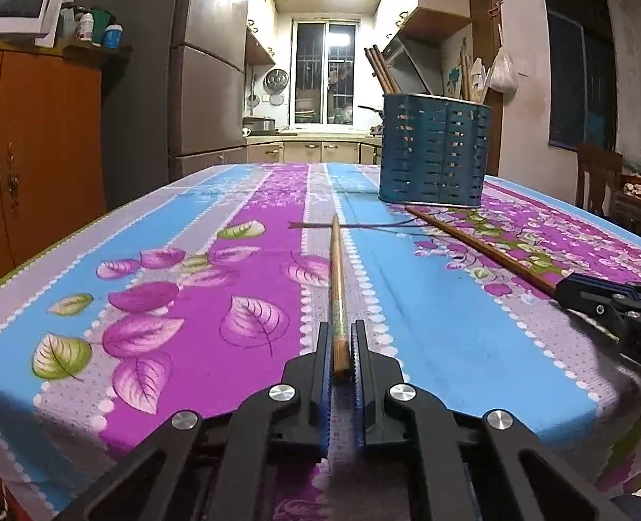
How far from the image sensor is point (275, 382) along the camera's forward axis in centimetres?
11.6

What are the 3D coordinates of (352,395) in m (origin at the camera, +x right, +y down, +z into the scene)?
(0.011, 0.049, 0.109)

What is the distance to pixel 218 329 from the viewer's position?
0.479 ft

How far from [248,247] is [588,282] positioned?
0.794ft

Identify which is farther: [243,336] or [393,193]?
[393,193]

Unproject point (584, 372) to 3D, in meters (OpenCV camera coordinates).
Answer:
(0.121, 0.054, 0.103)

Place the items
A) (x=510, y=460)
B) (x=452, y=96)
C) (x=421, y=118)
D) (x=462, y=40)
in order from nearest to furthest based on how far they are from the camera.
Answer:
(x=510, y=460) < (x=421, y=118) < (x=462, y=40) < (x=452, y=96)

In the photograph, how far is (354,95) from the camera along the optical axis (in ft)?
11.122

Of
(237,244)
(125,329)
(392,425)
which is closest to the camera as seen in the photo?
(392,425)

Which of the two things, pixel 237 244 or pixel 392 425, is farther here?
pixel 237 244

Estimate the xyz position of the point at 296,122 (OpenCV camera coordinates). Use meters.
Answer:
(-0.299, -1.618, 3.501)

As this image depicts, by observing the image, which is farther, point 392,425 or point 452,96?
point 452,96

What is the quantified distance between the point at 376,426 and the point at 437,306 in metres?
0.108

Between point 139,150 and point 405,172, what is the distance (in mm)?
857

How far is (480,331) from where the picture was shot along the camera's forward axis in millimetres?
143

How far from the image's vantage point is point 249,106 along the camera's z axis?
325.9 centimetres

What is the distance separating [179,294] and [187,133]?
33.28 inches

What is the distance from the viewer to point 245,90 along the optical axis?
10.338 ft

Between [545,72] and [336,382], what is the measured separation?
79.59 inches

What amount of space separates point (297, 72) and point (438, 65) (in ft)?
6.121

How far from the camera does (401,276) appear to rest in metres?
0.201

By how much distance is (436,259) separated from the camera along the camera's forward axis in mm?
226

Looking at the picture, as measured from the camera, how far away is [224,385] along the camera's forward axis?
11.3 cm
